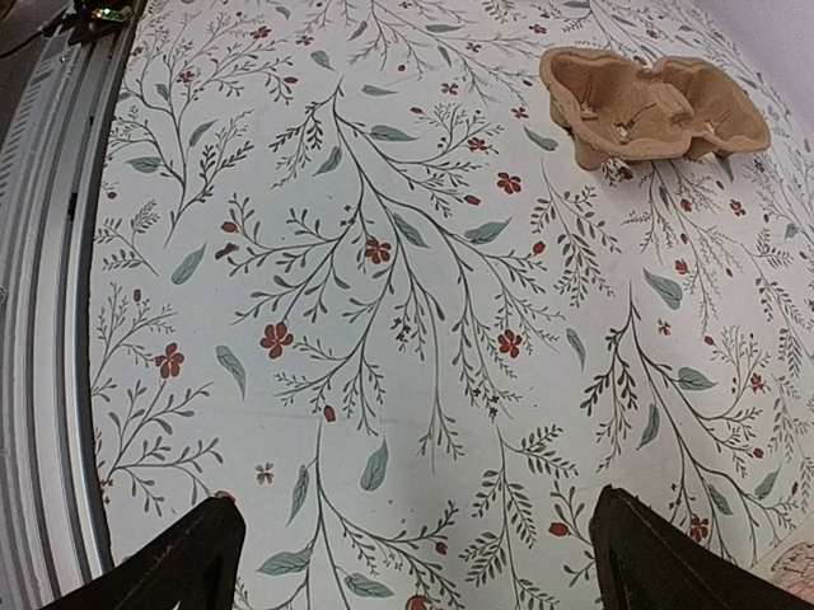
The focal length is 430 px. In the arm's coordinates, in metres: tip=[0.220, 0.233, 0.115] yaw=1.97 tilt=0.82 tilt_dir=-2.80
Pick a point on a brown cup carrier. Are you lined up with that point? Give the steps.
Brown cup carrier: at (626, 111)
Where the gripper would land if lowered straight down: (399, 494)
Gap right in the image: about 0.173 m
Gap up in the image: about 0.250 m
Image right, in the arm's axes = (cos(yaw), sin(yaw)) = (cos(1.97), sin(1.97)) = (-0.389, 0.921)
Image up, in the arm's axes = (-sin(yaw), cos(yaw)) = (-0.921, -0.389)
Move = gap right * image right + gap up * image up = 0.173 * (-0.389, 0.921) + 0.250 * (-0.921, -0.389) = (-0.298, 0.062) m
New position = tip + move = (0.220, 0.233) + (-0.298, 0.062) = (-0.078, 0.295) m
Length of the move = sqrt((-0.298)^2 + 0.062^2) = 0.304 m
Lined up (within 0.02 m)? 0.304 >= 0.02, so no
